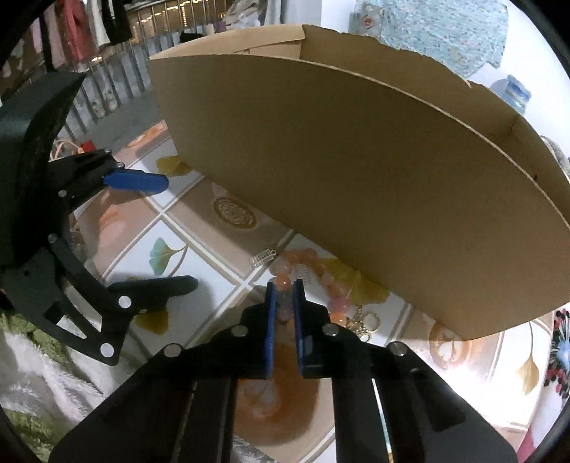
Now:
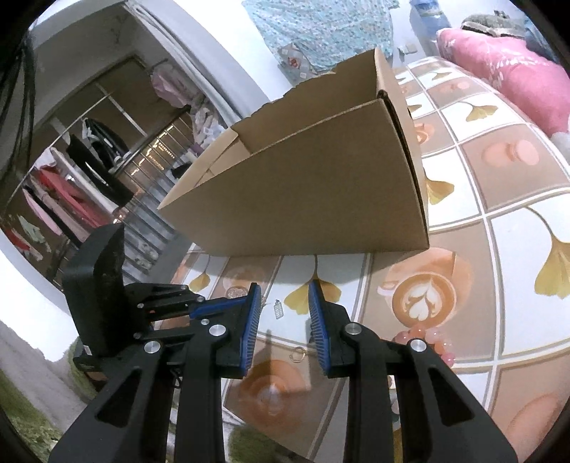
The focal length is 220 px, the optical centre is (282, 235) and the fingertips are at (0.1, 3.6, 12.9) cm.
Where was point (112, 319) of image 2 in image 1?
[23, 213]
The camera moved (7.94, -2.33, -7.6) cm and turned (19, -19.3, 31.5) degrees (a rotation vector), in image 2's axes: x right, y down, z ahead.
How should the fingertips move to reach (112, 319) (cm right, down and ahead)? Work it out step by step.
Match in image 1: (23, 213)
Lens distortion: too large to triangulate
Estimated depth ~ 11.3 cm
Right of the camera ~ -12.2 cm
Down from the camera ~ 6.0 cm
Offset = (right, down, depth) - fingertips = (-12.2, 6.0, 11.3) - (0.1, 3.6, 12.9) = (-12.3, 2.4, -1.6) cm
Between the fingers? no
